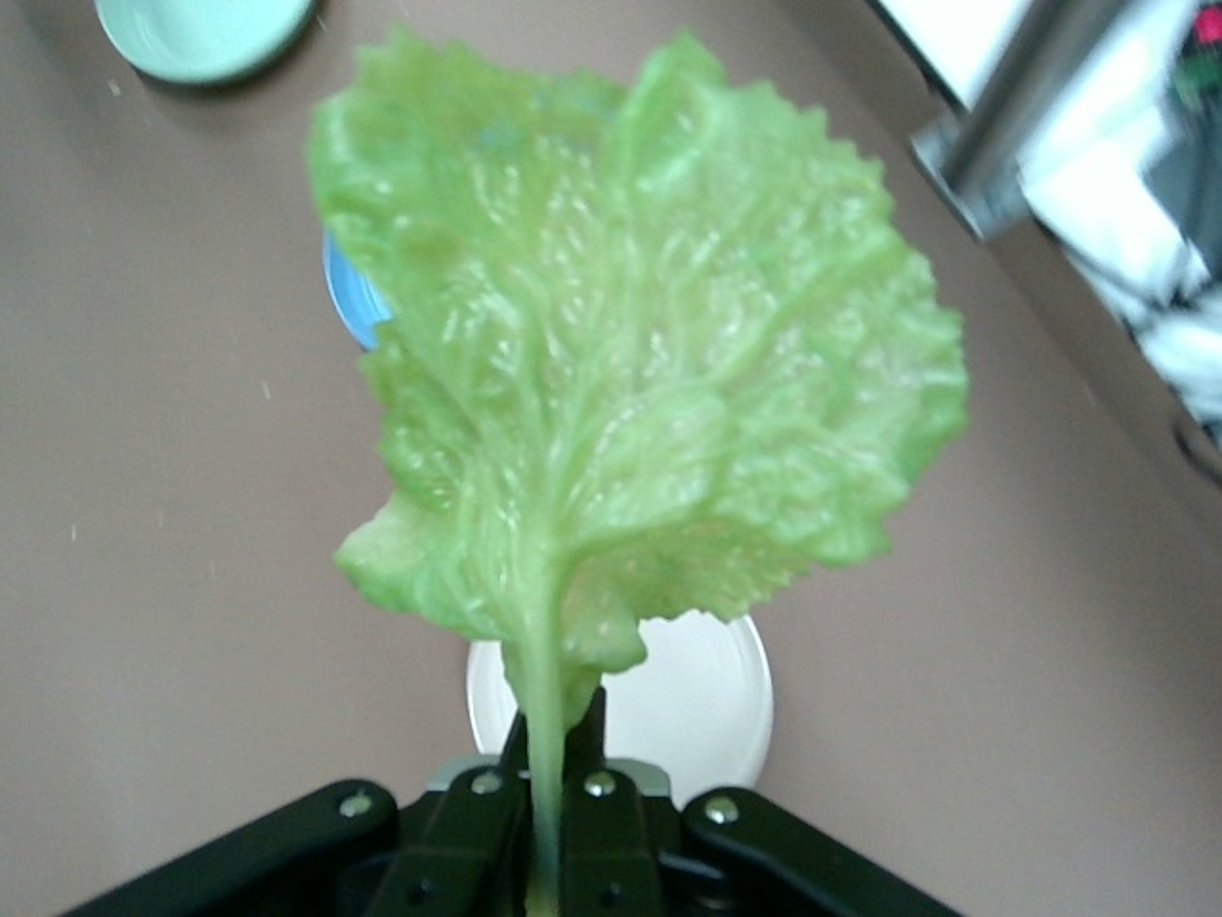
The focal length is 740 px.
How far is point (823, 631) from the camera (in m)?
0.492
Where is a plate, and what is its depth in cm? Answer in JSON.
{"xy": [193, 42], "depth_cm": 61.1}
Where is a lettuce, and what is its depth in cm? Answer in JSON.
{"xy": [663, 367], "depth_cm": 11.7}
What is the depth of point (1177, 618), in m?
0.459
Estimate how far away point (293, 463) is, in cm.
56.7
